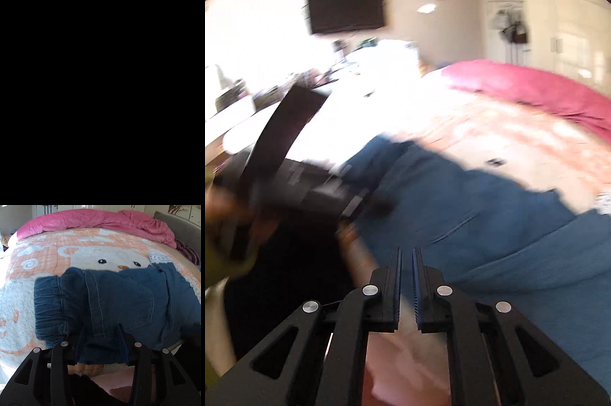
Query: Is the peach bear-print blanket at (x=85, y=254) farther from the camera than the surface at (x=98, y=241)?
A) Yes B) No
Result: B
Query: Is the gathered waistband at (x=49, y=304) farther from the camera than the surface at (x=68, y=225)?
A) No B) Yes
Result: A
Query: Is the surface at (x=102, y=245) farther from the camera than the surface at (x=82, y=286)?
A) Yes B) No
Result: A
